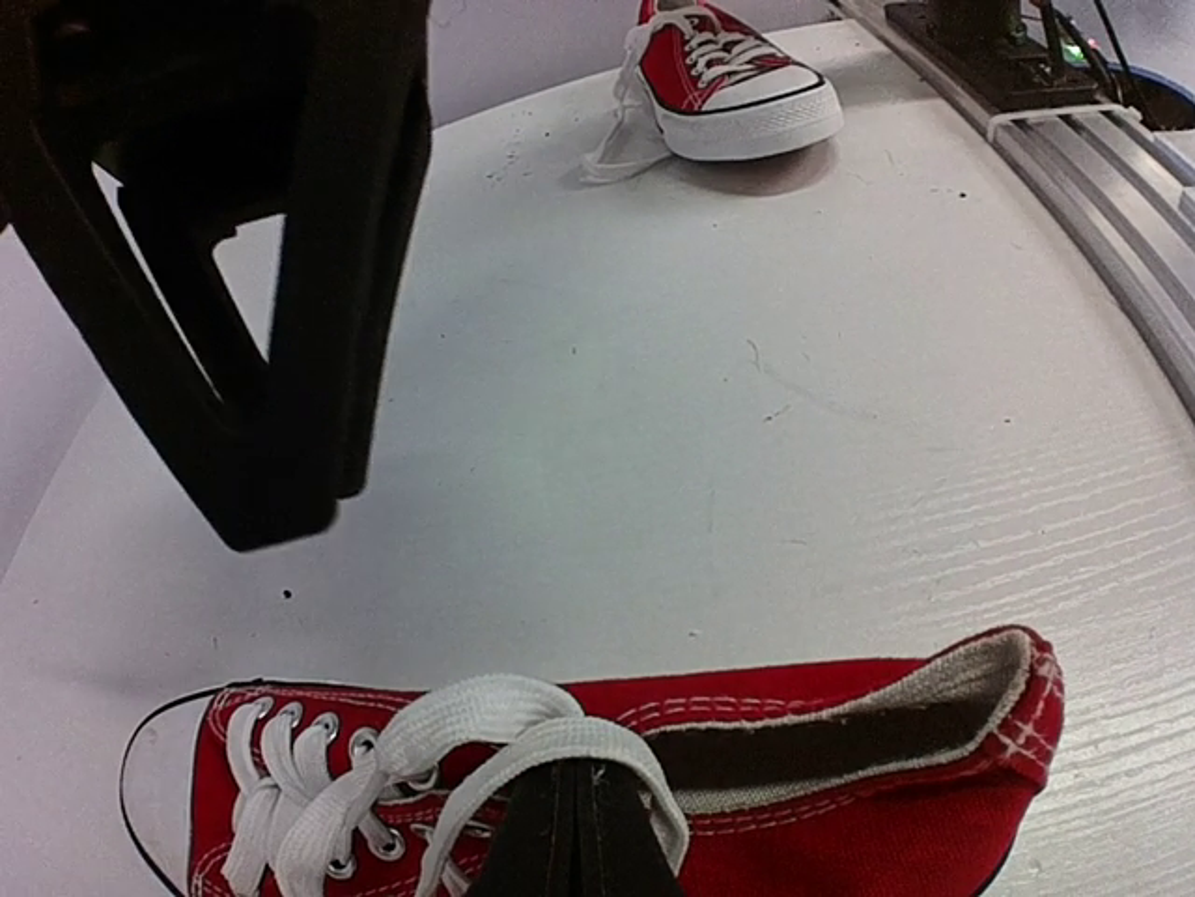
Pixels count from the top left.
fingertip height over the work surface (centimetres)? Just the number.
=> 6.5
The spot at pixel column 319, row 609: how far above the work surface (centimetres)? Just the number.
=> 0.0
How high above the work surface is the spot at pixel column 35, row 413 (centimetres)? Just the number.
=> 3.5
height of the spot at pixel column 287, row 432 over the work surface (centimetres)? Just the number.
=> 12.6
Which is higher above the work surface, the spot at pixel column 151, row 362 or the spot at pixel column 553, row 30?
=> spot at pixel column 151, row 362
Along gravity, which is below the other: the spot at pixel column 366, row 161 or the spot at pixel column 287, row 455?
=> spot at pixel column 287, row 455
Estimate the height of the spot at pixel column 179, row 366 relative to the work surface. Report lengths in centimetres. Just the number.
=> 13.9
